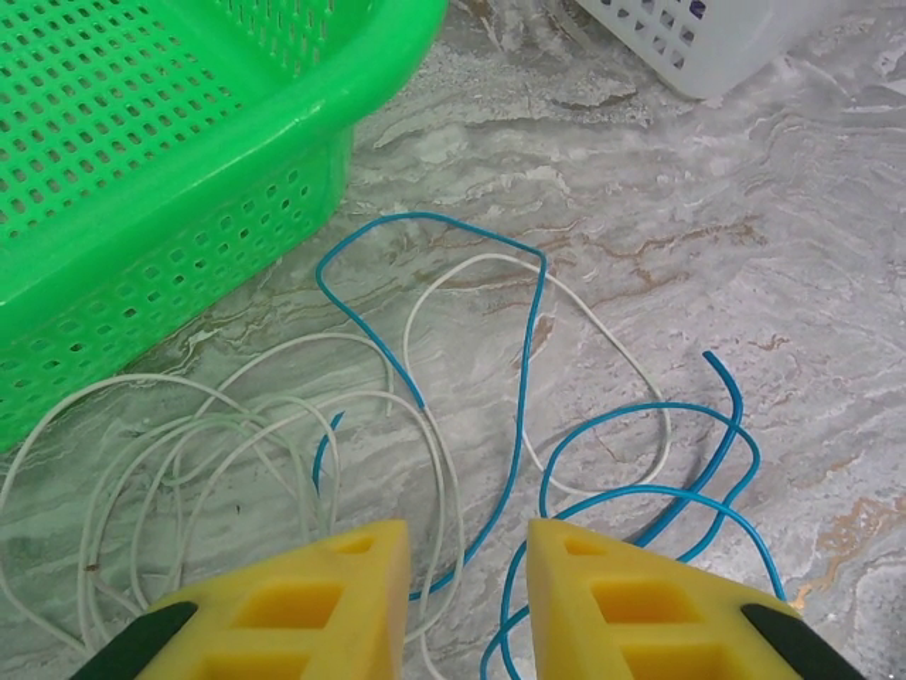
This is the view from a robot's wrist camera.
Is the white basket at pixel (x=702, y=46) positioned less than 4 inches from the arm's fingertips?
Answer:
no
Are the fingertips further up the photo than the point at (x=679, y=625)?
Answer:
Yes.
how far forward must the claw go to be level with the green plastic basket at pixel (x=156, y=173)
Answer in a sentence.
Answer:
Only counting the approach direction, the green plastic basket at pixel (x=156, y=173) is forward of the fingertip plane by 34 millimeters.
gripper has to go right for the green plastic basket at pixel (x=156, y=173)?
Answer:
no
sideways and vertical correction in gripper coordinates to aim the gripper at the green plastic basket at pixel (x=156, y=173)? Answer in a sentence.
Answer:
The sideways and vertical offset from the gripper's axis to the green plastic basket at pixel (x=156, y=173) is 57 millimeters to the left and 56 millimeters up.
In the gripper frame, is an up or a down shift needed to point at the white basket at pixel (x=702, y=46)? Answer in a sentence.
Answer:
In gripper coordinates, pointing straight at the white basket at pixel (x=702, y=46) requires the gripper to move up.
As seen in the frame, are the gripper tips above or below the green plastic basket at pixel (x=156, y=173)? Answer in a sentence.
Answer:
In the frame, the gripper tips are below the green plastic basket at pixel (x=156, y=173).
